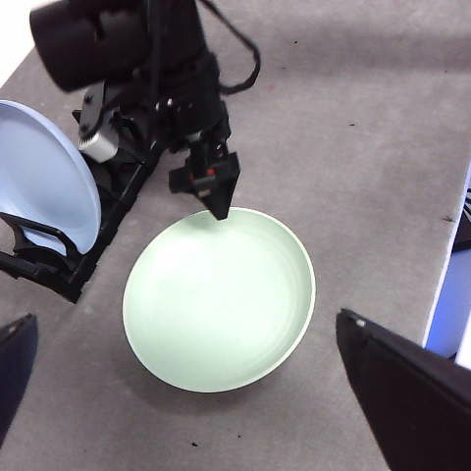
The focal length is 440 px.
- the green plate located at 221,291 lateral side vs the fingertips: Right.
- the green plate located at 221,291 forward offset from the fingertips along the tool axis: 30.6 centimetres.
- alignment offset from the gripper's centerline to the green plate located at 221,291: 3.5 centimetres right, 14.8 centimetres down.
